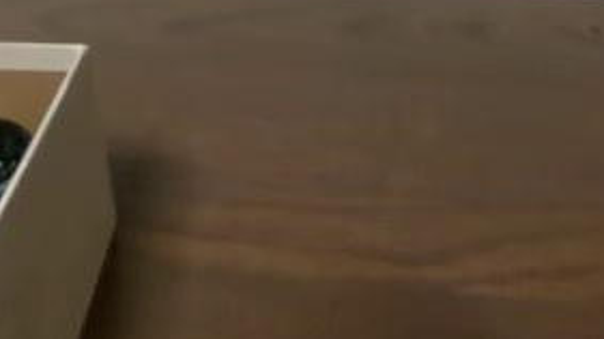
Distance (the surface at 499,168, the surface at 424,149) = 4.4 centimeters
the surface at 499,168 distance from viewpoint = 40.2 centimeters
d_depth(the surface at 424,149, the surface at 37,301) = 16.7 centimeters
the surface at 160,63 distance from the surface at 37,301 = 26.6 centimeters
the surface at 465,153 z distance from camera = 41.3 centimeters
camera range to the surface at 544,121 = 44.0 centimeters
